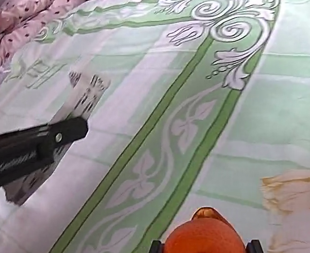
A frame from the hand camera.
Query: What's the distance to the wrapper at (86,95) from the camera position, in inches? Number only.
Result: 10.0
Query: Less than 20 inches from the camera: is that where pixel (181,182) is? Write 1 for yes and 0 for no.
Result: 1
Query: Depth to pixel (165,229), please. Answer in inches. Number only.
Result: 9.5
